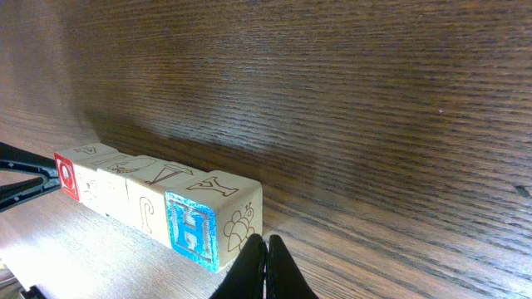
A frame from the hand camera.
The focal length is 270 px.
Is the butterfly block seen at <214, 203> narrow enough to grasp if the fingers open to 8 centimetres? Return a boolean.
=> true
In camera terms, the target is the butterfly block seen at <214, 203>: what left/right, up/down and forward/back move should the beige block seen at <167, 174> make to get there? Use centimeters. Roughly is fine.
=> right 3 centimetres, down 1 centimetre, back 3 centimetres
